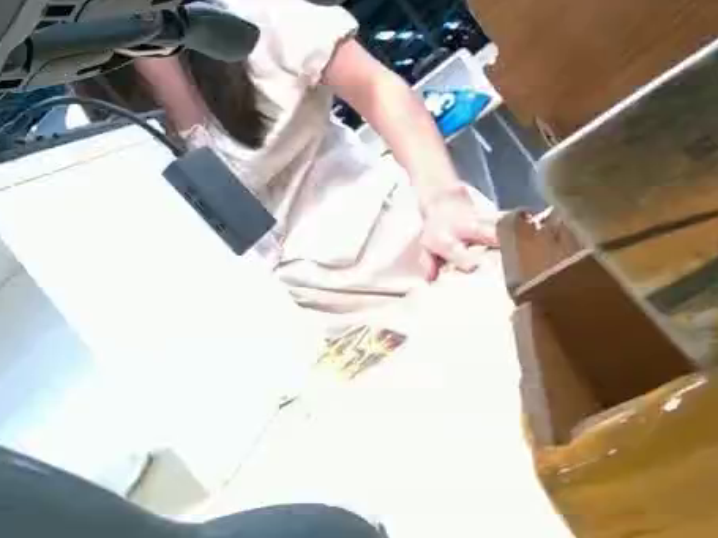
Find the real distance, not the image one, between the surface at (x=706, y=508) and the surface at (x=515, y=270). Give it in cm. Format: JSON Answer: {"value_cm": 4.9}
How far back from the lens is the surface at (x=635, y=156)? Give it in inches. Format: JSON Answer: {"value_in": 2.5}
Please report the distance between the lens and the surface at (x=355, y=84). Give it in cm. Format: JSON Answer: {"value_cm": 73.9}
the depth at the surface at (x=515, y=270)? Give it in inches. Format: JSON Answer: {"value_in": 4.6}
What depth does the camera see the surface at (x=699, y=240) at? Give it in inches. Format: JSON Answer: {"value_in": 2.7}
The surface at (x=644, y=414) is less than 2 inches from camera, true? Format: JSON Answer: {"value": false}
